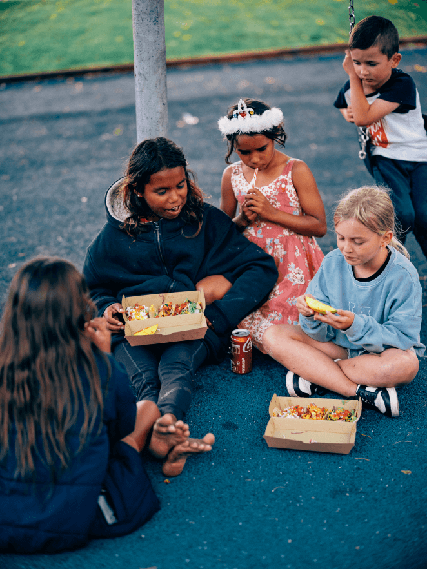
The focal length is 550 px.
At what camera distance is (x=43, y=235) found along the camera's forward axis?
5419mm

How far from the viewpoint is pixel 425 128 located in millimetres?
3886

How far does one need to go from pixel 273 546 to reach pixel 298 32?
11818mm

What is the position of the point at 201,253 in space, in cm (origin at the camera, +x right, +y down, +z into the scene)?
(-8, -20, 355)

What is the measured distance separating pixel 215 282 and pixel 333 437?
4.23 feet

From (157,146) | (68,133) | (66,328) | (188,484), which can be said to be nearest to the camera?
(66,328)

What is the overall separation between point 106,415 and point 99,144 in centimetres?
621

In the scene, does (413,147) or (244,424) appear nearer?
(244,424)

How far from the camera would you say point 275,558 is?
2135mm

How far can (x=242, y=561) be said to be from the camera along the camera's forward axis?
2.13 meters

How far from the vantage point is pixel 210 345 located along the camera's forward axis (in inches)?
132

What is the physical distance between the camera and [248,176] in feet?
12.6

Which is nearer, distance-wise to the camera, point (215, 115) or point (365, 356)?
point (365, 356)

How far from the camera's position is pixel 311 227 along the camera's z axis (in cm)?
370

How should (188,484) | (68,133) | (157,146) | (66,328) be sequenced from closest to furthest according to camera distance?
(66,328) → (188,484) → (157,146) → (68,133)

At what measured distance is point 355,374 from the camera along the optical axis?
299 cm

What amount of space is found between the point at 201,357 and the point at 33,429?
143 centimetres

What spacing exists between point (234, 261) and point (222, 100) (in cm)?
603

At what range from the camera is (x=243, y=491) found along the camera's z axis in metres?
2.50

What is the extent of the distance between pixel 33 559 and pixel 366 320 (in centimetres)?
189

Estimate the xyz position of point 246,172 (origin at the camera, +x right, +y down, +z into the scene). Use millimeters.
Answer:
(229, -788, 3852)

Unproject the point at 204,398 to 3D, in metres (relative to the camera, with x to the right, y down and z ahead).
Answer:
(-0.05, 0.67, 3.20)

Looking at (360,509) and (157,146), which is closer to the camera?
(360,509)
